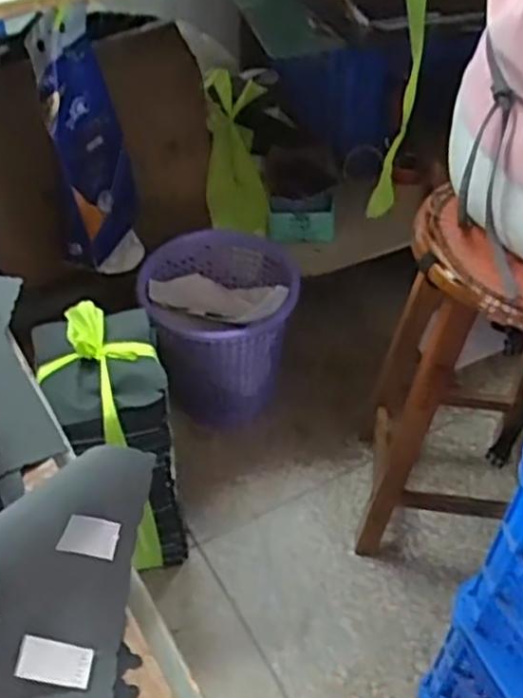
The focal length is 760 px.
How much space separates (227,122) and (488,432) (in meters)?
0.994

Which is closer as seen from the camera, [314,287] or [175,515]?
[175,515]

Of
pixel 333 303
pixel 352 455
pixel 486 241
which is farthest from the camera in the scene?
pixel 333 303

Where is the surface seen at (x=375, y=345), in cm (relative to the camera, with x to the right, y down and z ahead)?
(24.8, -0.5, 168.0)

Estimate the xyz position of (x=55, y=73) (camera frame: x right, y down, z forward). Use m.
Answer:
(-0.347, -0.459, 1.288)

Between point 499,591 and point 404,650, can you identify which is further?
point 404,650

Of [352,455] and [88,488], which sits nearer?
[88,488]

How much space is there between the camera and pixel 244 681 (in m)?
1.135

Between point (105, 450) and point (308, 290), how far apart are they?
119.5cm

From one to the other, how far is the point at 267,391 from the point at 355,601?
1.424 ft

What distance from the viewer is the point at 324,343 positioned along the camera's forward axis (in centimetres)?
166.3

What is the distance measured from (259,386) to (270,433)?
4.06 inches

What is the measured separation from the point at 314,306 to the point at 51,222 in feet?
1.839

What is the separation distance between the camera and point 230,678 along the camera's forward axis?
3.735 feet

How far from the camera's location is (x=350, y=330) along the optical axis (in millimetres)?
1658

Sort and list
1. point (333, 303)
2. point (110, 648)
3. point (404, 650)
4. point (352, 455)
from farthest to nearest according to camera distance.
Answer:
point (333, 303), point (352, 455), point (404, 650), point (110, 648)

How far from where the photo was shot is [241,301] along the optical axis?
156.7 cm

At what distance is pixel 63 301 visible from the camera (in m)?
1.520

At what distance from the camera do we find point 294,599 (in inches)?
49.28

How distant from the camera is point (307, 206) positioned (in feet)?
5.235

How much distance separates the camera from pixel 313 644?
119.3 centimetres

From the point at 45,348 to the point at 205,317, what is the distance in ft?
1.070

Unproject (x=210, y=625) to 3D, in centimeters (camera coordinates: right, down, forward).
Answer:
(-8.5, 45.8, 121.6)
